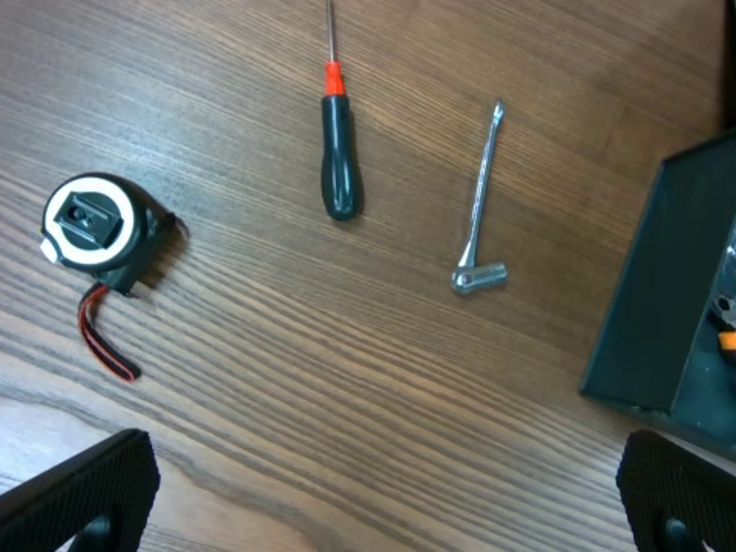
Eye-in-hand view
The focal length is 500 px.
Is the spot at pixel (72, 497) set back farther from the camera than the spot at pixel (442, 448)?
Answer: no
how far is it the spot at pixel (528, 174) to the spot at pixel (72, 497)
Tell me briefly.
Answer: About 31.8 cm.
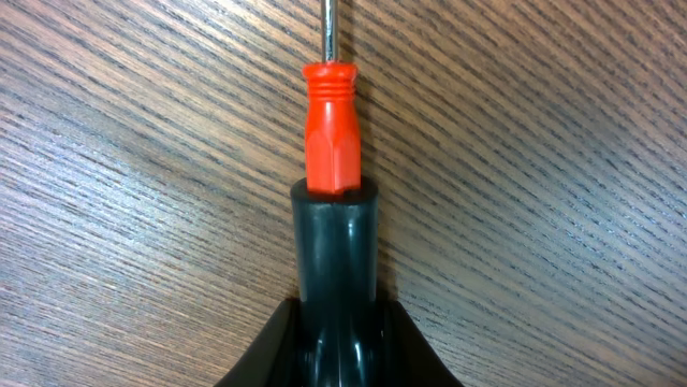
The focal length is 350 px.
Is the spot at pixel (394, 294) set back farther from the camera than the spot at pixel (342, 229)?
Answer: yes
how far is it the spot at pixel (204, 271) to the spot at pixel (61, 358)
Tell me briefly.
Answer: About 5.8 cm.
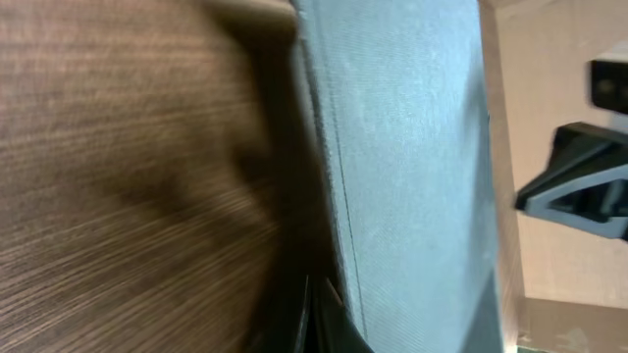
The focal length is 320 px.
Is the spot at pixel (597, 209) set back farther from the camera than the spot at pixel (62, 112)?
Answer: yes
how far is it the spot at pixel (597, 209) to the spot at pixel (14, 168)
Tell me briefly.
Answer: About 31.8 cm.
